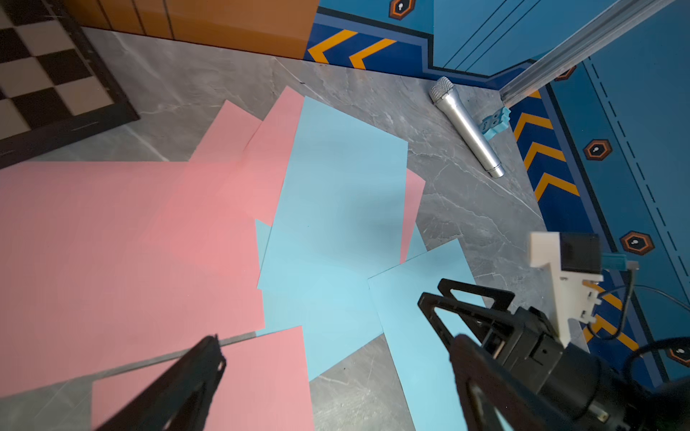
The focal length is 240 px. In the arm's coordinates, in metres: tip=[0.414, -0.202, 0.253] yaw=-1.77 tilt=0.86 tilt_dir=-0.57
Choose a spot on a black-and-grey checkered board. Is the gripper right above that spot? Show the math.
Black-and-grey checkered board: pixel (51, 87)
Going straight down, the gripper lands at: (265, 312)
Offset right in the image ≈ -0.234 m
Offset up in the image ≈ 0.210 m
Image right, in the arm's axes = (cos(yaw), sin(yaw)) = (cos(-1.77), sin(-1.77)) = (-0.198, -0.980)
Image up, in the arm's axes = (-sin(yaw), cos(yaw)) = (0.980, -0.198)
Move = offset right × image right + offset up × image up = -0.234 × (-0.198, -0.980) + 0.210 × (0.980, -0.198) = (0.252, 0.188) m
Target = tip + move = (0.414, -0.202) + (0.252, 0.188) = (0.666, -0.014) m
Distance to move = √(0.252² + 0.188²) = 0.314 m
Lined up (within 0.02 m)? 0.314 ≥ 0.02, so no
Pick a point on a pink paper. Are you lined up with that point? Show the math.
Pink paper: pixel (262, 398)
Going straight down, the gripper lands at: (265, 312)
Offset right in the image ≈ 0.003 m
Offset up in the image ≈ -0.088 m
Image right, in the arm's axes = (cos(yaw), sin(yaw)) = (cos(-1.77), sin(-1.77)) = (-0.198, -0.980)
Image up, in the arm's axes = (-sin(yaw), cos(yaw)) = (0.980, -0.198)
Move = offset right × image right + offset up × image up = 0.003 × (-0.198, -0.980) + (-0.088) × (0.980, -0.198) = (-0.087, 0.014) m
Target = tip + move = (0.414, -0.202) + (-0.087, 0.014) = (0.327, -0.188) m
Distance to move = √((-0.087)² + 0.014²) = 0.088 m
Lined up (within 0.02 m)? 0.088 ≥ 0.02, so no
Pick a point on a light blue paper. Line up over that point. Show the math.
Light blue paper: pixel (336, 232)
Going straight down, the gripper lands at: (265, 312)
Offset right in the image ≈ 0.095 m
Offset up in the image ≈ 0.103 m
Image right, in the arm's axes = (cos(yaw), sin(yaw)) = (cos(-1.77), sin(-1.77)) = (-0.198, -0.980)
Image up, in the arm's axes = (-sin(yaw), cos(yaw)) = (0.980, -0.198)
Move = offset right × image right + offset up × image up = 0.095 × (-0.198, -0.980) + 0.103 × (0.980, -0.198) = (0.082, -0.113) m
Target = tip + move = (0.414, -0.202) + (0.082, -0.113) = (0.496, -0.315) m
Distance to move = √(0.082² + (-0.113)²) = 0.140 m
Lined up before the move (within 0.02 m)? 0.140 ≥ 0.02, so no
